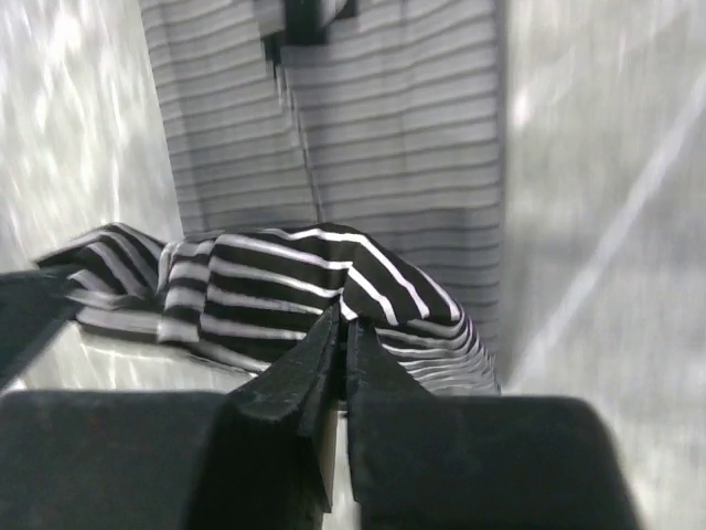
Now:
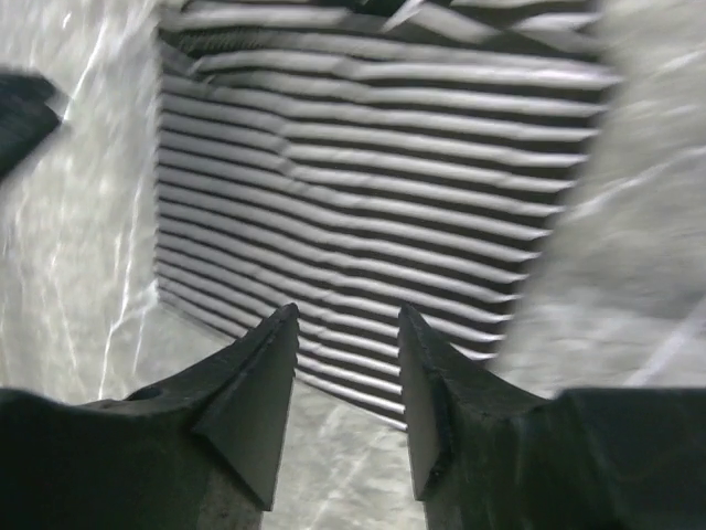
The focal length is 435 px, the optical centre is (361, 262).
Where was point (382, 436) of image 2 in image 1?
hidden
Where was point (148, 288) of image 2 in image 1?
hidden
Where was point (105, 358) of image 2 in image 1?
hidden
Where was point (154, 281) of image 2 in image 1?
hidden
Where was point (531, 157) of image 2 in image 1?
[458, 67]
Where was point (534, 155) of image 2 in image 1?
[461, 65]
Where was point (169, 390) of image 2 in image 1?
on the gripper
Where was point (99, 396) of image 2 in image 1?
[111, 376]
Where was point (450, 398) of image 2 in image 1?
on the gripper
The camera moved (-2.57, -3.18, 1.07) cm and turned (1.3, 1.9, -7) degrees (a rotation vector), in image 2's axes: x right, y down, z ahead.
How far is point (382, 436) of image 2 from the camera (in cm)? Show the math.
In image 1: hidden, so can't triangulate
Depth by eye ~ 25.0 cm
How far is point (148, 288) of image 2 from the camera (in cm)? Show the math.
In image 1: hidden, so can't triangulate
Depth by eye ~ 30.1 cm
